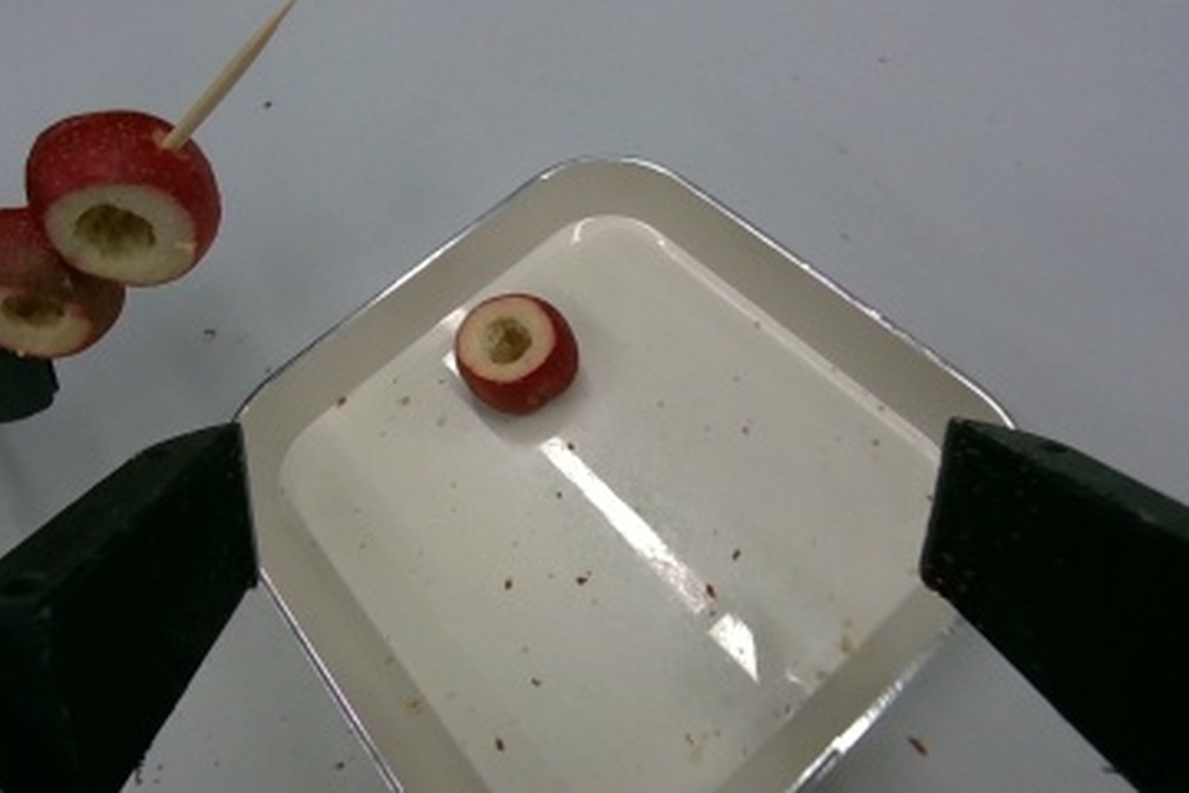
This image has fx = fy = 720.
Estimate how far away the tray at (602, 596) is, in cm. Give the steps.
Actual size ≈ 15.0 cm
Edges: (354, 719), (881, 321)
Size in the image = √((881 - 354)² + (719 - 321)²) = 660 px
Distance = focal length · actual size / size in the image = 720 · 15.0 / 660 = 16.4 cm
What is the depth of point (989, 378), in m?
0.179
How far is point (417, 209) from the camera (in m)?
0.235
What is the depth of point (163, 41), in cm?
30.2
